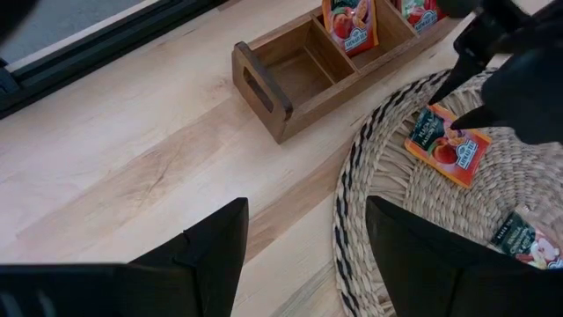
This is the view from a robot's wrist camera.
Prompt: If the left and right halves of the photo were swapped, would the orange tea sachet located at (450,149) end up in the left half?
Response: yes

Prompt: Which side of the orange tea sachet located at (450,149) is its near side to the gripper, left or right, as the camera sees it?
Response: left

